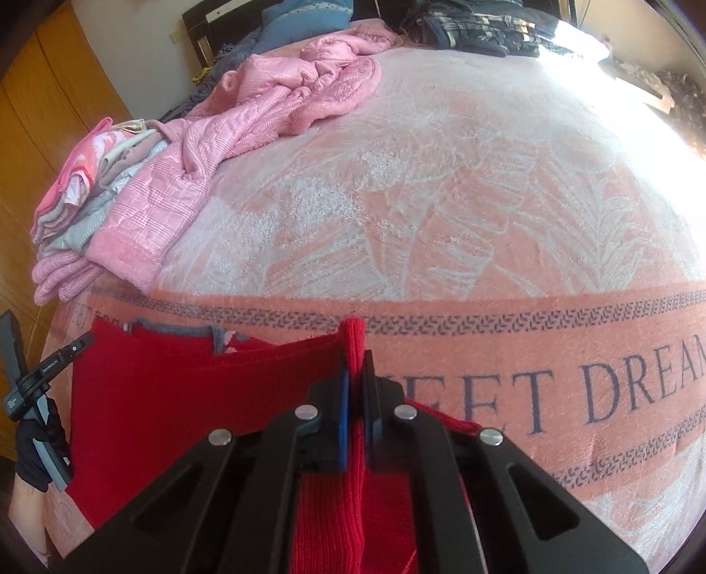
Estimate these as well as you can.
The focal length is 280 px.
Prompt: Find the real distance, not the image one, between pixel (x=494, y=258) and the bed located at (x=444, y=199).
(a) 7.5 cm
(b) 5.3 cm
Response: a

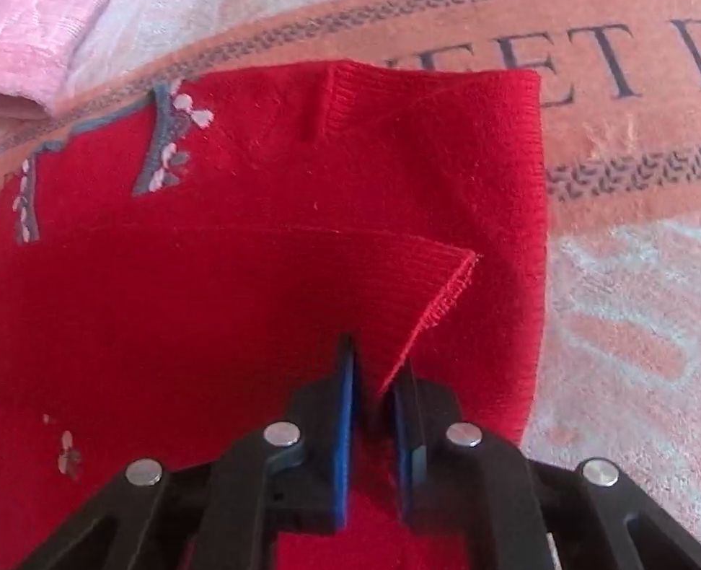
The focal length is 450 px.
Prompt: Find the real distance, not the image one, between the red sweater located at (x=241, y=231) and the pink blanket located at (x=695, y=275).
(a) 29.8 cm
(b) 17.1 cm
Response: b

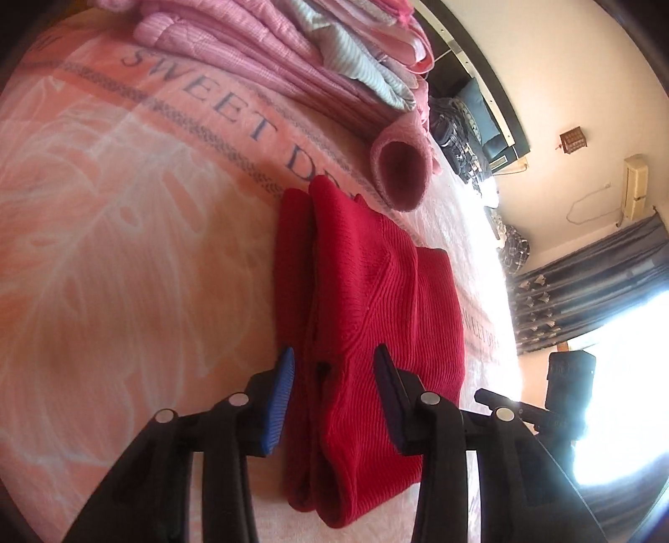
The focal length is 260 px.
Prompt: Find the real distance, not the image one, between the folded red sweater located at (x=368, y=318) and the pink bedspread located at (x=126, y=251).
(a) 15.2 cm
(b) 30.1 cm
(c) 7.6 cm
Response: a

